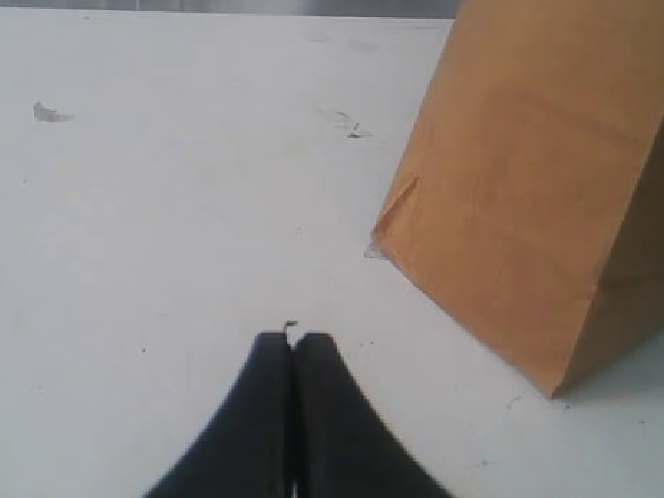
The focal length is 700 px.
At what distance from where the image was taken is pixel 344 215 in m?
0.453

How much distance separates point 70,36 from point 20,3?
0.129 meters

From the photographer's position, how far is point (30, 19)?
0.636 metres

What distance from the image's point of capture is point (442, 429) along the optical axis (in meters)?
0.330

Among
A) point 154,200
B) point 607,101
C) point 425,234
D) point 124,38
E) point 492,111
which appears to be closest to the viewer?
point 607,101

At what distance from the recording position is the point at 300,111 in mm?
562

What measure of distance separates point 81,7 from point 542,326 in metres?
0.591

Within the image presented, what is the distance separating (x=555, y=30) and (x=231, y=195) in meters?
0.232

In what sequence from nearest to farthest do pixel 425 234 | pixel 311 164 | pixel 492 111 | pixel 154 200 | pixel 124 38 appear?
pixel 492 111
pixel 425 234
pixel 154 200
pixel 311 164
pixel 124 38

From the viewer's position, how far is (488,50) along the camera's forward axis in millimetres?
317

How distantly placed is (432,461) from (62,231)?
0.235m

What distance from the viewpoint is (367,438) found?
8.6cm

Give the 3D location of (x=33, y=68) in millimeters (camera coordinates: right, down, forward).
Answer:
(-243, -147, 555)

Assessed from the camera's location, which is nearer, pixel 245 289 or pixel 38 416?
pixel 38 416

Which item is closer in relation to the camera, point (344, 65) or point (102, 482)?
point (102, 482)

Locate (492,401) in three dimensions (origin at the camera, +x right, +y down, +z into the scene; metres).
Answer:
(0.076, 0.071, 0.349)

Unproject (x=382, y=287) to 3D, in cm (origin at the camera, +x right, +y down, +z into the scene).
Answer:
(2.8, 2.2, 40.2)

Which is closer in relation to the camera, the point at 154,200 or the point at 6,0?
the point at 154,200

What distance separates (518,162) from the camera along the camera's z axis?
0.319 m

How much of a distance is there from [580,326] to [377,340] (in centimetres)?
9.7

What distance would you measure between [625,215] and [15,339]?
0.275 m

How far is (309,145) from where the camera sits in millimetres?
519

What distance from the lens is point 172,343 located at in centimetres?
34.4
